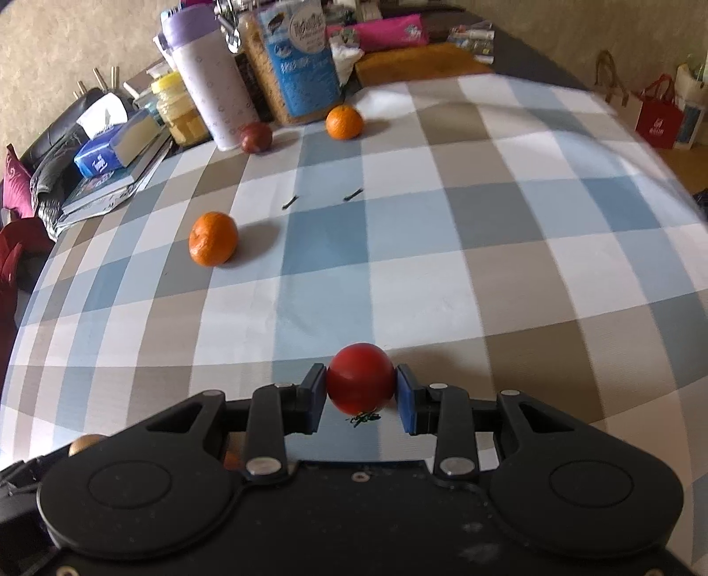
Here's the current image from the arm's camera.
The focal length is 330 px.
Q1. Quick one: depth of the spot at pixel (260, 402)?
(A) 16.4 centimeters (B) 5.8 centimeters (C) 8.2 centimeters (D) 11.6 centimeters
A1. (C) 8.2 centimeters

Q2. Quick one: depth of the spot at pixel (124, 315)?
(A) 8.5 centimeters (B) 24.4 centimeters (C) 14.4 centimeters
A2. (B) 24.4 centimeters

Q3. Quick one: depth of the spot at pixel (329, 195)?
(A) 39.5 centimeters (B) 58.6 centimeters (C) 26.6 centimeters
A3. (C) 26.6 centimeters

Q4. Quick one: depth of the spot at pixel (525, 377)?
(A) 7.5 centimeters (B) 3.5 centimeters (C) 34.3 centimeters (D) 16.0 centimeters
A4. (D) 16.0 centimeters

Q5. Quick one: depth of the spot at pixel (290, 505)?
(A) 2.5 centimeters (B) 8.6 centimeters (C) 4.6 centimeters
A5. (C) 4.6 centimeters

